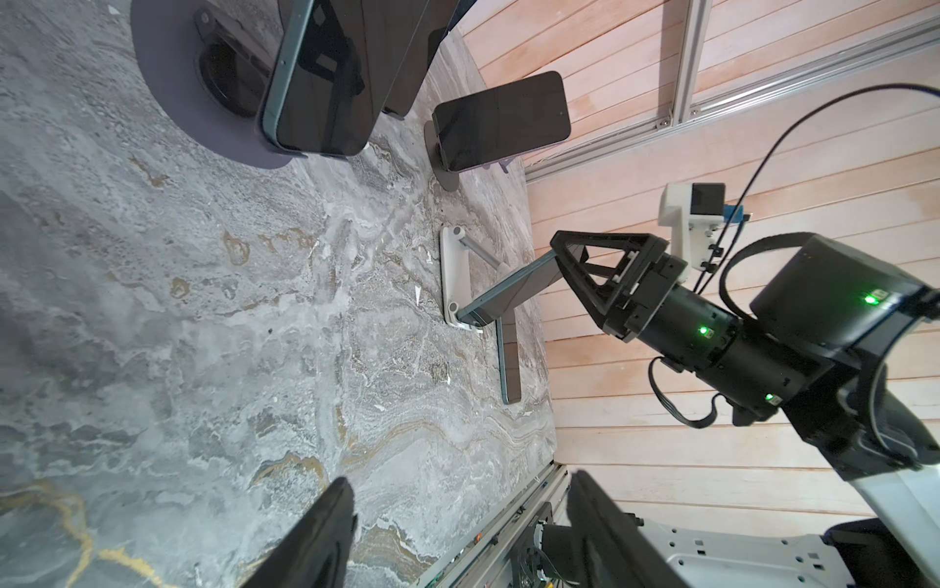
To line the gripper up with the round grey phone stand @ [203, 64], it needs to move 0.129m left.
Looking down the gripper's axis, the fingertips are behind the round grey phone stand @ [203, 64] by 0.143m.
On the wrist cam picture, the round grey phone stand @ [203, 64] is away from where the fingers aim, vertically, by 0.115m up.
